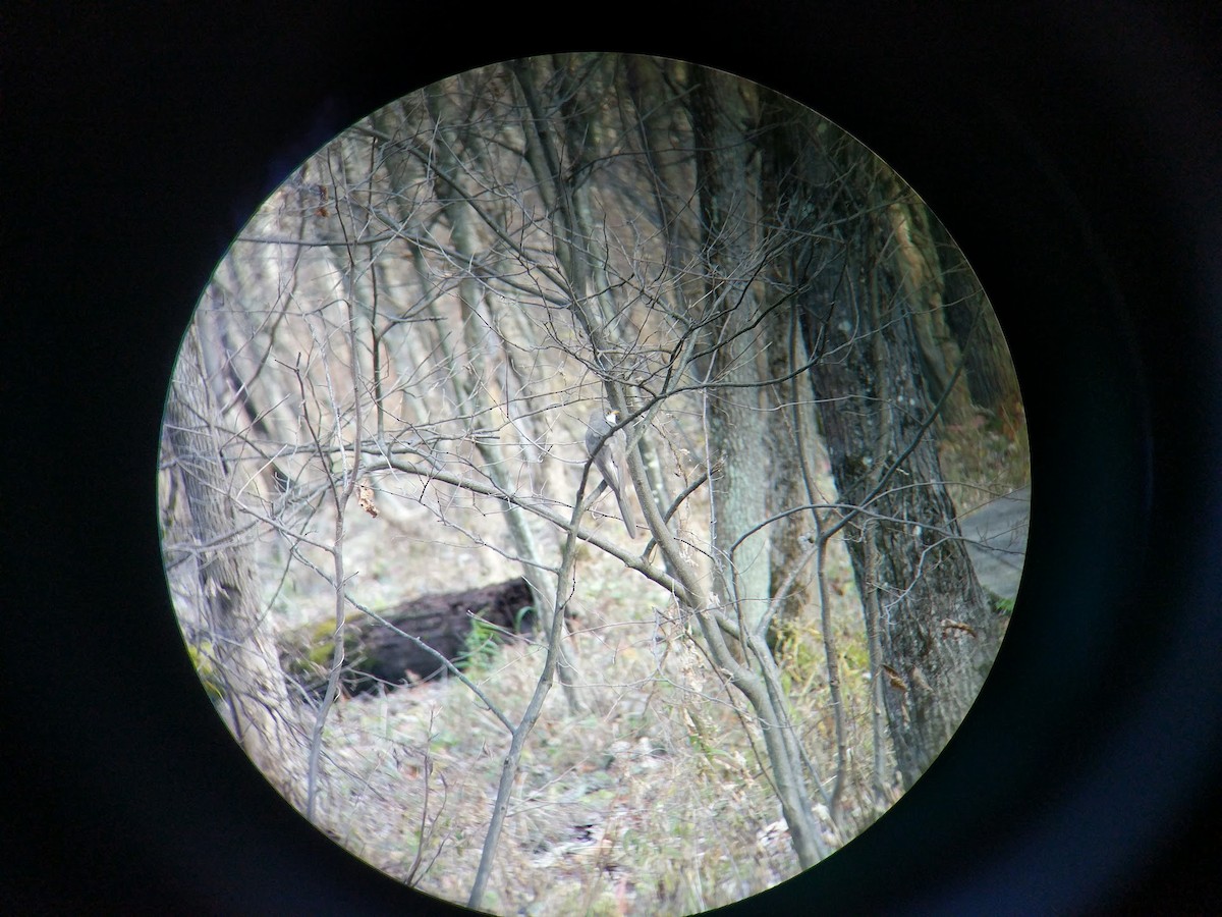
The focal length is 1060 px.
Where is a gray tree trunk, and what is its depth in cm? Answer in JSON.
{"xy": [882, 440], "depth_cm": 295.0}
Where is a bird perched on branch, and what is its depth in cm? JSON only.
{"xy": [609, 459], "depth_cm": 279.7}
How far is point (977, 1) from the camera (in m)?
2.65
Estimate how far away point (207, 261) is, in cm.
279.2
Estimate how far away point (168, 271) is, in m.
2.76
